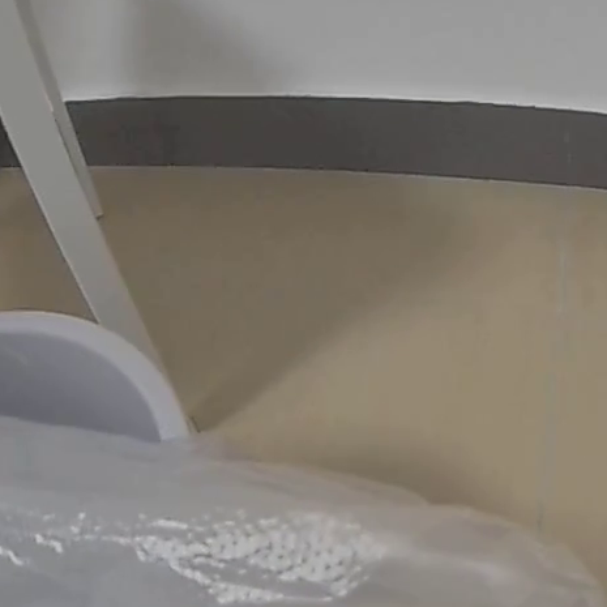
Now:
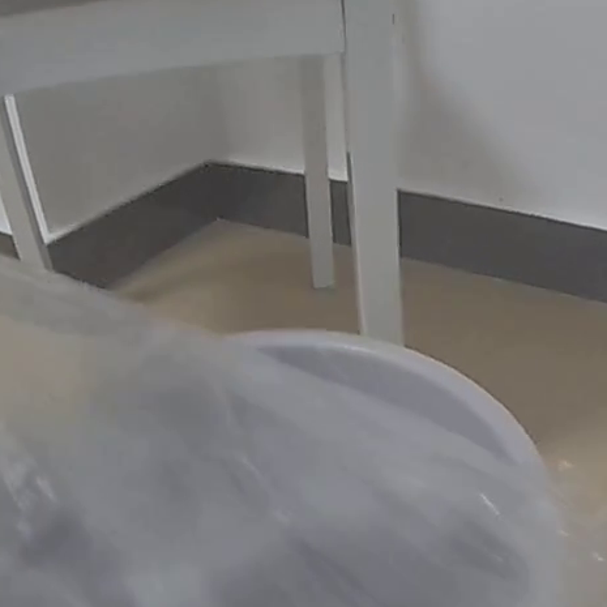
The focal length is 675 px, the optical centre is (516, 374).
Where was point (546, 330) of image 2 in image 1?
[322, 216]
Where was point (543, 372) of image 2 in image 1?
[321, 263]
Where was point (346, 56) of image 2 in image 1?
out of view
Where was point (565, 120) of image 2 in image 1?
out of view
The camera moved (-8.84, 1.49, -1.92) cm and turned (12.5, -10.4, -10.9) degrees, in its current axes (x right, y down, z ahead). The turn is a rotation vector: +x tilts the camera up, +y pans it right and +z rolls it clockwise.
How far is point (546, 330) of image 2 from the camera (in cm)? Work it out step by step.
Same point in image 1: (322, 216)
Lens distortion: too large to triangulate
Depth by eye ≈ 75.6 cm
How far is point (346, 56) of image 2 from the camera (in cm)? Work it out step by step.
Same point in image 1: out of view, so can't triangulate
Depth by eye ≈ 32.7 cm
